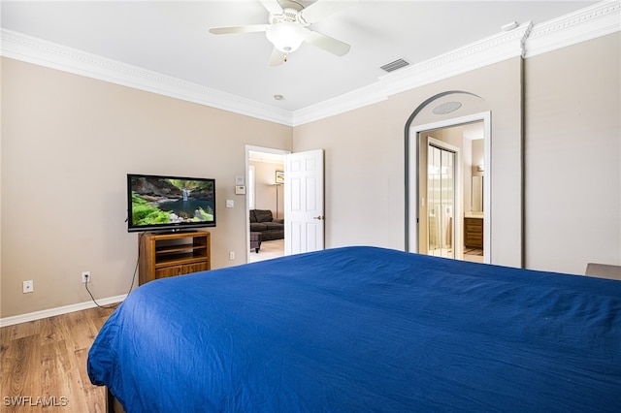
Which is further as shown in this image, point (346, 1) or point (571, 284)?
point (346, 1)

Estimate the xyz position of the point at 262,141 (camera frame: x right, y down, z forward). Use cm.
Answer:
(-79, -108, 482)

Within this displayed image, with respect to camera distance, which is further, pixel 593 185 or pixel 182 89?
pixel 182 89

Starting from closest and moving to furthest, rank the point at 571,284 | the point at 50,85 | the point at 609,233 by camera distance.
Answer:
the point at 571,284 → the point at 609,233 → the point at 50,85

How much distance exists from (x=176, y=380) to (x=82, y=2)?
2.96 m

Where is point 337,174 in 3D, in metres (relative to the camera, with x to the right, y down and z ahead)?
(0.42, -0.50, 4.61)

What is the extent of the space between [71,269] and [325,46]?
3407 mm

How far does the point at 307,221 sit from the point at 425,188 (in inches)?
74.3

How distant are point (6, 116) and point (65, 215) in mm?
1038

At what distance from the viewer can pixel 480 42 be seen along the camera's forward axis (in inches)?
116

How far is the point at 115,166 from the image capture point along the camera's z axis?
3393 mm

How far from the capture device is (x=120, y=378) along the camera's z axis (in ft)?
3.84

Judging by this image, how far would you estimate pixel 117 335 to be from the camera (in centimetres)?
126

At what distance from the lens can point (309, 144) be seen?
5.04 metres

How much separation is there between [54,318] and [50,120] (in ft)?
6.60

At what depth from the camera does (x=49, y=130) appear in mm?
2977

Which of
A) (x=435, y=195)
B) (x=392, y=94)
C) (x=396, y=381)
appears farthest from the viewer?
(x=435, y=195)

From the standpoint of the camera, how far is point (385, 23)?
2621 mm

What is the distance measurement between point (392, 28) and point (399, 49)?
431 millimetres

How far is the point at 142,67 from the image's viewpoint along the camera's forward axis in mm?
3439

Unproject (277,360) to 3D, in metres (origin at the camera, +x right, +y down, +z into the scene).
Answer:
(-0.08, 0.39, 0.75)

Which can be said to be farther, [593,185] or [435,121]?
[435,121]

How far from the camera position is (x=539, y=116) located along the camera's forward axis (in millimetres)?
2764
